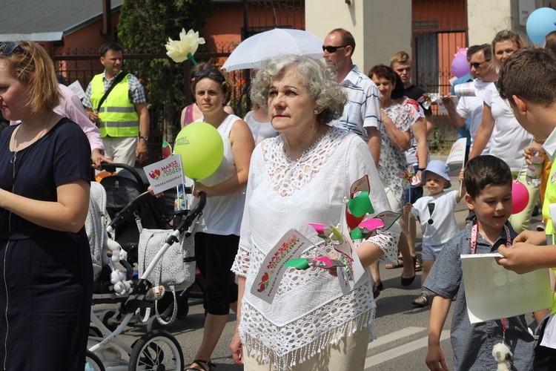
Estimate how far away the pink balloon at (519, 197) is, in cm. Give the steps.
Edge pixels: (516, 179), (515, 214)
True size: about 23.9 cm
Size in pixels = sqrt((516 - 515)^2 + (214 - 179)^2) = 35 px
Focal length: about 860 px
Distance = focal length * true size / size in pixels = 860 * 23.9 / 35 = 587.3 cm
